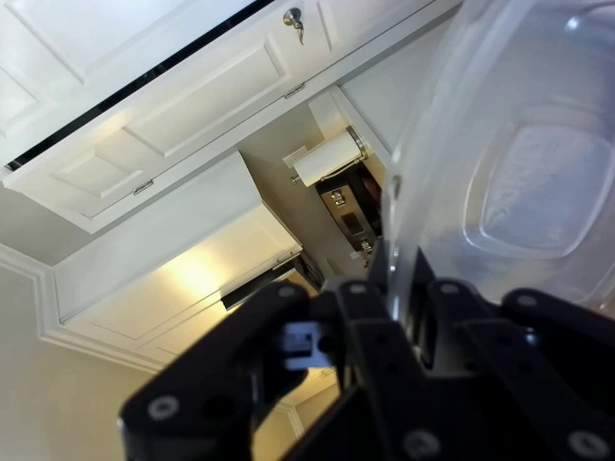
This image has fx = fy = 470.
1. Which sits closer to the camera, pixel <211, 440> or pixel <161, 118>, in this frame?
Pixel <211, 440>.
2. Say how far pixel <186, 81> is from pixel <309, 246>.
3 ft.
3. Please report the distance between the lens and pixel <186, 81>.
5 ft.
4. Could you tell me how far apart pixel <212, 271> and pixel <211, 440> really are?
6 ft.
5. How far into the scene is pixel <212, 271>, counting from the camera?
6 ft.
